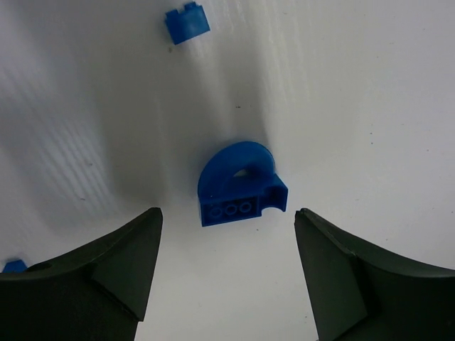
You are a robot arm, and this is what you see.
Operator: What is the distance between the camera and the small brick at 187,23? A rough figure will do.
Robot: 108 millimetres.
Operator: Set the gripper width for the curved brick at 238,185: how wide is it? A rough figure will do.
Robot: 45 millimetres.
